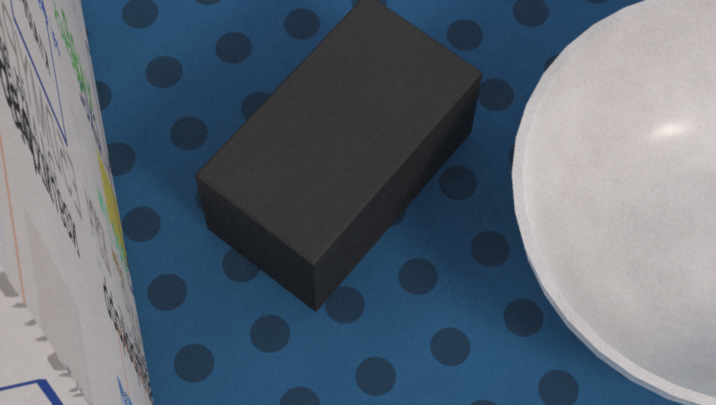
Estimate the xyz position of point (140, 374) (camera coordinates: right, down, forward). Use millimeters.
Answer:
(-61, 48, 383)

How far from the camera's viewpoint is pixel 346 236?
394 mm

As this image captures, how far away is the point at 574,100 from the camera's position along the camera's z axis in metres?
0.417

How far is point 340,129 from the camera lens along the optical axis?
399 mm

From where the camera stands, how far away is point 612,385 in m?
0.412

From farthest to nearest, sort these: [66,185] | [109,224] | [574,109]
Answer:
[574,109] > [109,224] > [66,185]

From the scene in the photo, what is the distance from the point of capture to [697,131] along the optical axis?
0.438m

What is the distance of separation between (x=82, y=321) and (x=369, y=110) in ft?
0.502

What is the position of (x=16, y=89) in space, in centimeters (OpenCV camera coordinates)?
(-6.1, -2.0, 24.4)

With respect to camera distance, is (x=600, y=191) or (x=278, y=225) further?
(x=600, y=191)

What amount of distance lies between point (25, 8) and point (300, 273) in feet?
0.452

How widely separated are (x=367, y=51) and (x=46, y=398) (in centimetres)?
19.5

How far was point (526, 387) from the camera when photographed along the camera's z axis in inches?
16.19

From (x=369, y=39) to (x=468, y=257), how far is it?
0.076 metres

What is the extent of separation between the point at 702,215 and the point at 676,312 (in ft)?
0.113

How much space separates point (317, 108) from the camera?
15.82 inches

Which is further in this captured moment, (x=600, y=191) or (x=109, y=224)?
(x=600, y=191)

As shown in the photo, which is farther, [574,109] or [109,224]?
[574,109]

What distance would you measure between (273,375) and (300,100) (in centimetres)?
8.4

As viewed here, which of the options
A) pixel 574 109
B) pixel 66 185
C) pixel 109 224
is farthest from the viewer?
pixel 574 109

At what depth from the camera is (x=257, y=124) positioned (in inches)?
15.73

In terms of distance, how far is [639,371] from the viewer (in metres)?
0.363

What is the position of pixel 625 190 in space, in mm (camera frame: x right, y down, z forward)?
(85, -4, 433)
